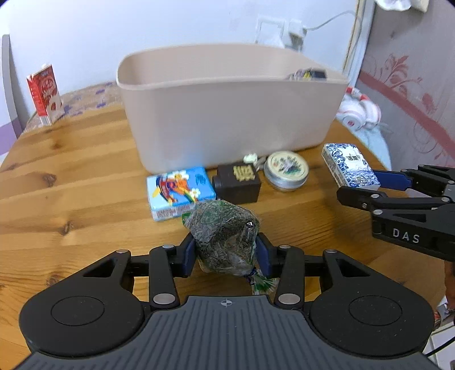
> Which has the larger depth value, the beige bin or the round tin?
The round tin.
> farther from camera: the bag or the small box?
The small box.
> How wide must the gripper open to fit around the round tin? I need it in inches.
2.2 inches.
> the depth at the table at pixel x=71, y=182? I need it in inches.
9.0 inches.
